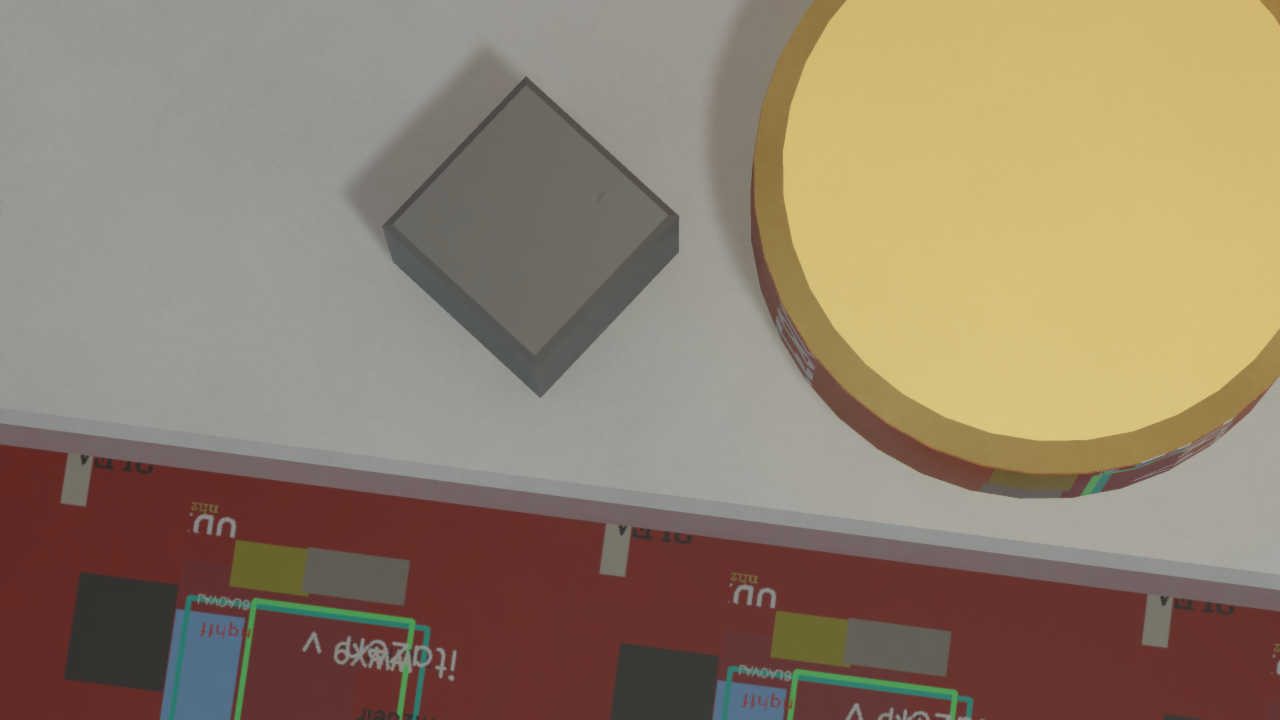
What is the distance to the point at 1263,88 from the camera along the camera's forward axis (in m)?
0.672

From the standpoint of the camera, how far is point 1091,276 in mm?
668

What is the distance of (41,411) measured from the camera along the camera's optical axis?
27.65 inches

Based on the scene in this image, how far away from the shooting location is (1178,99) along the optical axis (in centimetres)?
67.2

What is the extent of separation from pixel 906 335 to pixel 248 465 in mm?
109

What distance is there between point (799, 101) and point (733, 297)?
4.3 centimetres

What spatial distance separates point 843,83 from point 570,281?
48mm

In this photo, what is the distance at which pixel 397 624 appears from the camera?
1.355m

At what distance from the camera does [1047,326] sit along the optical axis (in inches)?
26.24

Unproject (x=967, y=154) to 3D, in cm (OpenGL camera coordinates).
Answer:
(4.6, 2.9, -67.1)

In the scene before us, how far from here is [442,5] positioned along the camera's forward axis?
0.712m

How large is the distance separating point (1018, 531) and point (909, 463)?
0.068ft

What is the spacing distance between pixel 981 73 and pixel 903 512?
0.069m

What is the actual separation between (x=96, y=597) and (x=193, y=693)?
1.55 inches

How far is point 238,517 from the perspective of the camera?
1.360 m

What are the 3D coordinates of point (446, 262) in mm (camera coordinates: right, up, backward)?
(-27, 14, -675)

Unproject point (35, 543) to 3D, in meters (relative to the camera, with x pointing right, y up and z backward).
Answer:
(-0.173, -0.053, -1.360)

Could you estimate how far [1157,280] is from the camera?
0.667m
